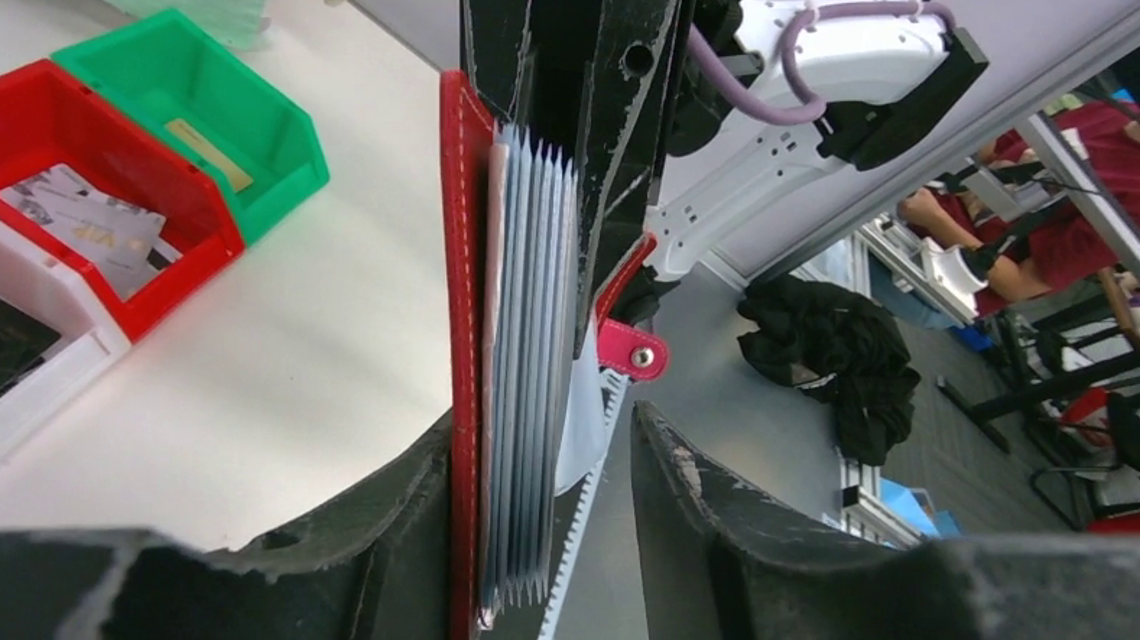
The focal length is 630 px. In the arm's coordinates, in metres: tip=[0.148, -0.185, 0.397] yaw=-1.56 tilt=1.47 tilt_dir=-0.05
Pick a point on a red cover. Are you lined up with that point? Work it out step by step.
Red cover: pixel (467, 123)
Going straight down, the gripper lands at: (265, 621)
Offset right in the image ≈ -0.045 m, ignoring height (the point only appears right of the landing spot because of the viewpoint)
Offset up in the image ≈ 0.023 m
Image right, in the arm's axes = (cos(yaw), sin(yaw)) = (cos(-1.56), sin(-1.56)) = (0.011, -1.000)
Image up, in the arm's axes = (-sin(yaw), cos(yaw)) = (1.000, 0.011)
Move = offset right × image right + offset up × image up = -0.045 × (0.011, -1.000) + 0.023 × (1.000, 0.011) = (0.023, 0.045) m
Target = tip + move = (0.148, -0.185) + (0.023, 0.045) = (0.171, -0.140) m
Distance to move = √(0.023² + 0.045²) = 0.051 m
Lined up (within 0.02 m)? 0.051 ≥ 0.02, so no
